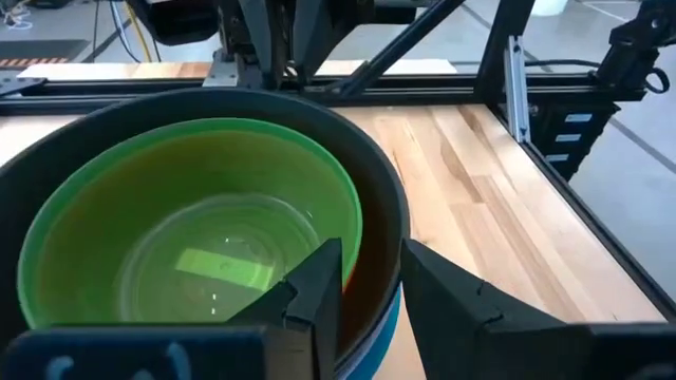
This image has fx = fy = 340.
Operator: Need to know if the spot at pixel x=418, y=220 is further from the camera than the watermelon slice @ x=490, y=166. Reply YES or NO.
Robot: Not in this picture
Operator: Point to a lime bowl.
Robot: x=190, y=243
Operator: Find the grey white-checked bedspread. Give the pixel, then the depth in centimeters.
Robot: Not in this picture
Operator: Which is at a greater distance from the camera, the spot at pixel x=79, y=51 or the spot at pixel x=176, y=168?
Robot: spot at pixel x=79, y=51
